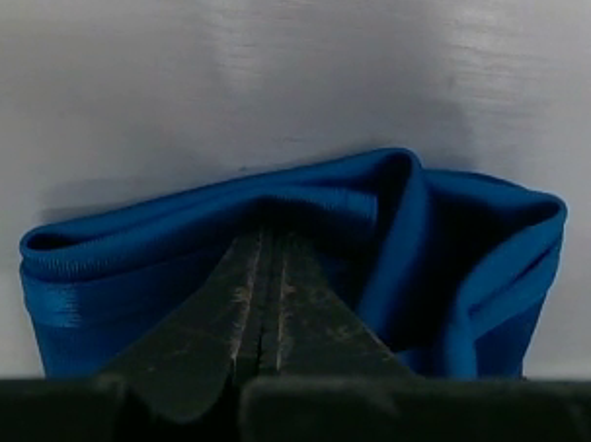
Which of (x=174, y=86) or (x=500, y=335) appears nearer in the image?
(x=174, y=86)

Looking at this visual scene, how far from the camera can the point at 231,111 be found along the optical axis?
0.447 ft

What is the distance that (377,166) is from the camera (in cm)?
14.8

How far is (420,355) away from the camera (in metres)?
0.153

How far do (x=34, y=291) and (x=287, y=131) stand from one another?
54 mm

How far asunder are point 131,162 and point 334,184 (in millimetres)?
38

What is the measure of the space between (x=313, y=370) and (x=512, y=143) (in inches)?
3.71

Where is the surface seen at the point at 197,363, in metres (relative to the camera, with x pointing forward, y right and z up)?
(0.084, -0.011, -0.015)

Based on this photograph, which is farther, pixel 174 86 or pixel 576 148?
pixel 576 148

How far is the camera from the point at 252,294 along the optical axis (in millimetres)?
108

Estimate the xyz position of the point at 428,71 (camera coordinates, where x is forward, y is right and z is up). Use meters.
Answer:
(0.142, 0.025, 0.028)

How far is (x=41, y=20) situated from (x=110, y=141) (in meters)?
0.025

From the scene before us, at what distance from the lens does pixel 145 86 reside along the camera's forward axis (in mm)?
129

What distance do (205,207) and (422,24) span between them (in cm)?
5.2

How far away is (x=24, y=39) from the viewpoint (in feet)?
0.388

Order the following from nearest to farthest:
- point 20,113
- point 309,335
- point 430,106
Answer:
point 309,335, point 20,113, point 430,106

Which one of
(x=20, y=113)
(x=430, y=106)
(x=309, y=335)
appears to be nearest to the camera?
(x=309, y=335)

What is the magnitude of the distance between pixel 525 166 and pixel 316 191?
0.163ft

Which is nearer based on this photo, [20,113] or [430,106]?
[20,113]

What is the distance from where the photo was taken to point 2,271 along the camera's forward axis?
14.4cm

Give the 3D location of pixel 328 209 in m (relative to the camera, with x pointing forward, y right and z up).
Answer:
(0.145, 0.006, 0.002)

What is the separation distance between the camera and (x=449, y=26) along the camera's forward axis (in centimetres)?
13.7

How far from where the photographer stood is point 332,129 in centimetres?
14.4
